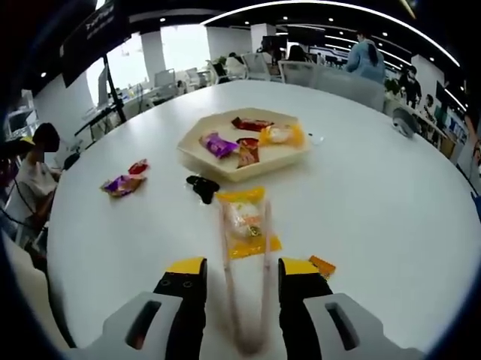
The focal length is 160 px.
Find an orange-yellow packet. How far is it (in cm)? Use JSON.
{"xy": [246, 224], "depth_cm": 14.1}
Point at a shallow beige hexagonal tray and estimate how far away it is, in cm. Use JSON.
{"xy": [288, 155], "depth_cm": 18.5}
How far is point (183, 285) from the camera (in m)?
0.062
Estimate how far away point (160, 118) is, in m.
0.455
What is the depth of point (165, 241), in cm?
14.8
